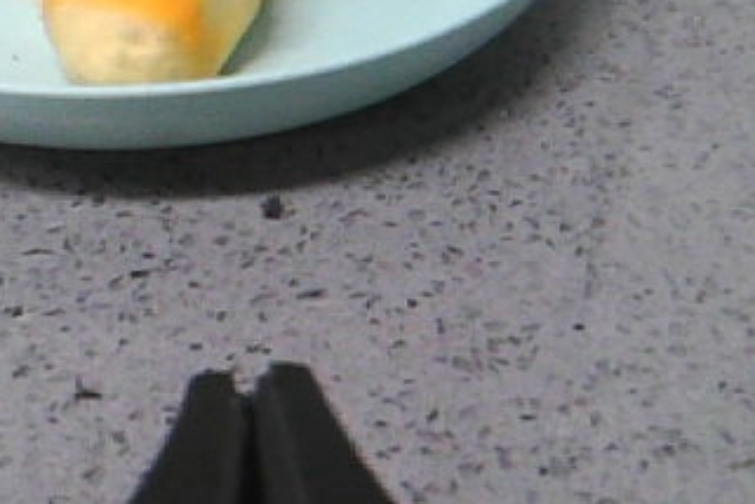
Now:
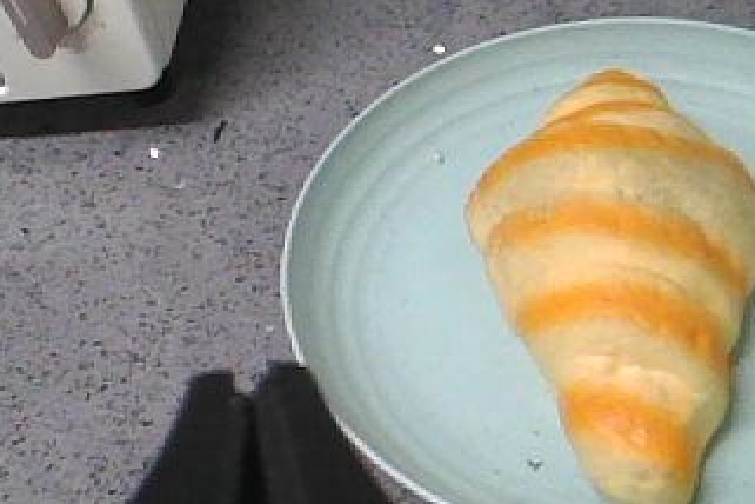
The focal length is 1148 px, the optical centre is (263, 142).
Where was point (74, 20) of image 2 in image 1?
out of view
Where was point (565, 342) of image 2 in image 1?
out of view
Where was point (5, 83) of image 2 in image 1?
out of view
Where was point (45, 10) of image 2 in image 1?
out of view
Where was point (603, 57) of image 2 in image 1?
out of view
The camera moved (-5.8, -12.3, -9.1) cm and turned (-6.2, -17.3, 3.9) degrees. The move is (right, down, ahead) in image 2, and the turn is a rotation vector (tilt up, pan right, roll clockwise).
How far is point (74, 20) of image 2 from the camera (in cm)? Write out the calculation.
In image 1: out of view, so can't triangulate
Depth ~ 41.6 cm
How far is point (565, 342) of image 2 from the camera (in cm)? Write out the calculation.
In image 1: out of view, so can't triangulate
Depth ~ 31.0 cm
